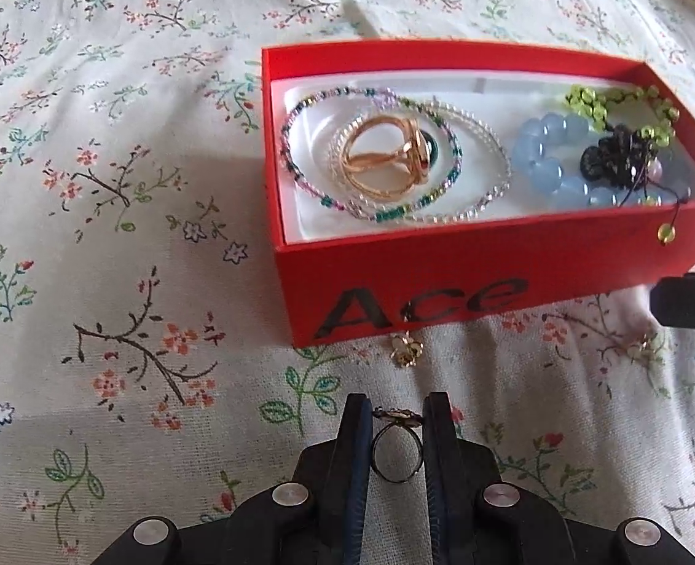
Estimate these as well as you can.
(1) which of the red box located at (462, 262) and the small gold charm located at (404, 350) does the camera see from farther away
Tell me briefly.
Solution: The small gold charm.
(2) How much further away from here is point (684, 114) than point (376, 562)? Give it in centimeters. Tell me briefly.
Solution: It's 3.8cm deeper.
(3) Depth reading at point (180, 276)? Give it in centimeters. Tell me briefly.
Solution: Maybe 15.6cm.
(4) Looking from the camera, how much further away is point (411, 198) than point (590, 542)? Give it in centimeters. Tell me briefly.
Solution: 7.3cm behind.
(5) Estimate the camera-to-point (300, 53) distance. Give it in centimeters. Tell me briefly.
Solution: Around 15.0cm.
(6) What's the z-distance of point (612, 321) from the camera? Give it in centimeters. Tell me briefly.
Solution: Around 15.4cm.
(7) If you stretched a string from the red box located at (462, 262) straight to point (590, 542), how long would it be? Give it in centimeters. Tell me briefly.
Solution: Just about 8.0cm.
